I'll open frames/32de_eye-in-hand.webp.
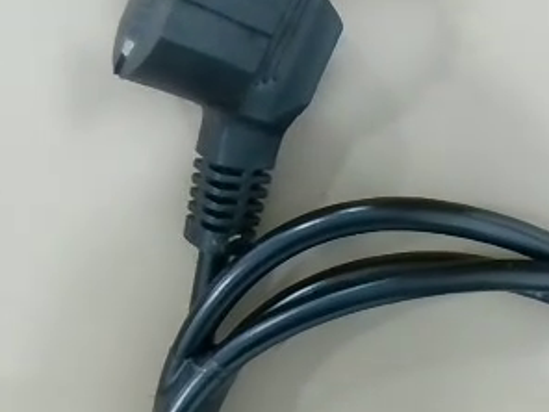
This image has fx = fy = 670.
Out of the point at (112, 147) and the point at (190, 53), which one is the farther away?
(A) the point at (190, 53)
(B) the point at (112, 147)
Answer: B
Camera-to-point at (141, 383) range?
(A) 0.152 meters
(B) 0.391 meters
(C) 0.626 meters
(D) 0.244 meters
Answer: A
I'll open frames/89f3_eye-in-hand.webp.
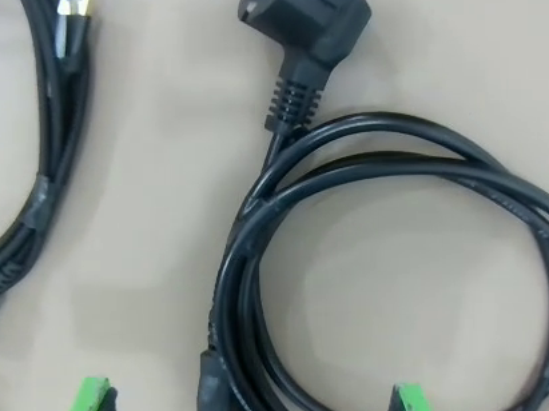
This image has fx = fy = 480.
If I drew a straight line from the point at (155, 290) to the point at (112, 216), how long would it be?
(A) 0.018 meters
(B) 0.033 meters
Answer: B
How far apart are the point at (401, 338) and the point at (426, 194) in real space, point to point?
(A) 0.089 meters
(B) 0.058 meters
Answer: B
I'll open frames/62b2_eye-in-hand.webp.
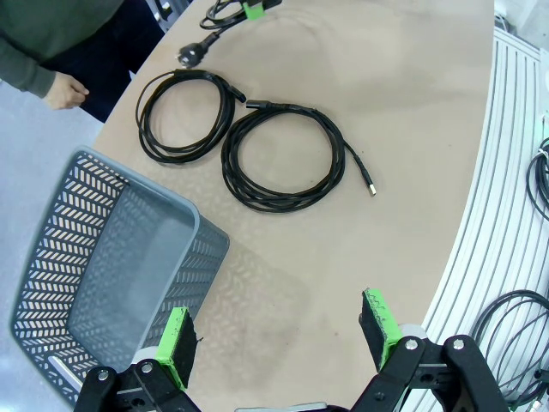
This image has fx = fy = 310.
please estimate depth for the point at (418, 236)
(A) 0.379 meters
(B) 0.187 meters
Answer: A
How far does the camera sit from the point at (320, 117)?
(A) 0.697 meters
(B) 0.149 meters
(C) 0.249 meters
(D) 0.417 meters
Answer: D
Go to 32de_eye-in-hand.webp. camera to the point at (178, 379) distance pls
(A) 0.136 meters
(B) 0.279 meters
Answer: A
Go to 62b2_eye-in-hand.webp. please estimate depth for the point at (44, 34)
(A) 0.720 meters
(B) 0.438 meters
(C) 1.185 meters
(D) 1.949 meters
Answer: B
